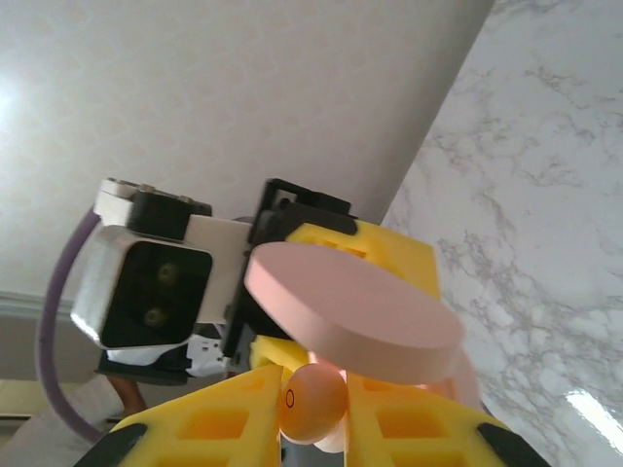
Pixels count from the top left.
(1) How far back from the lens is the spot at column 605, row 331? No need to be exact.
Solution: 0.36 m
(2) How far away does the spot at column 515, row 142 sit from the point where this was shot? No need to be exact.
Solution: 0.51 m
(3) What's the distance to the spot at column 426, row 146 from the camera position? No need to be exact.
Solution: 0.68 m
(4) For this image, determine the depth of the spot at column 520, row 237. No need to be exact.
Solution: 0.47 m
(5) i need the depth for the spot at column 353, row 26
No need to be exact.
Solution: 0.62 m
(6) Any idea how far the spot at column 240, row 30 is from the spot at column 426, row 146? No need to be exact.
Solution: 0.36 m
